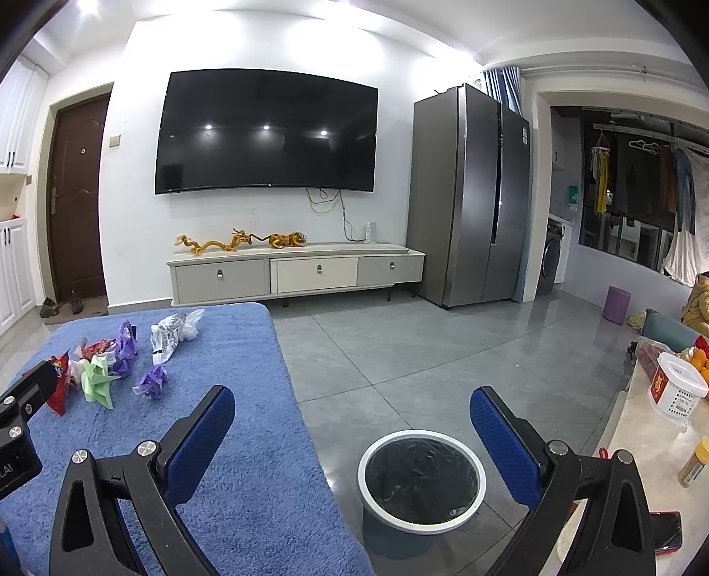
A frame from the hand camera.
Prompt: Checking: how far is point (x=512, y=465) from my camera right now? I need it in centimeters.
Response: 6.7 cm

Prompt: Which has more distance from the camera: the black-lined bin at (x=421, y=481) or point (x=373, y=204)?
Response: point (x=373, y=204)

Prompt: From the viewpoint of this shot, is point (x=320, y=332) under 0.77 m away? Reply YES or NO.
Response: NO

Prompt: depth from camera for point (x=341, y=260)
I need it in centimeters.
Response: 186.8 cm

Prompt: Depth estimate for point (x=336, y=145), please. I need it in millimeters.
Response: 1831 mm

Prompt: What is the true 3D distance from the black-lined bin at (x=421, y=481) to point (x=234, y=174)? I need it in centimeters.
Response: 184.7 cm

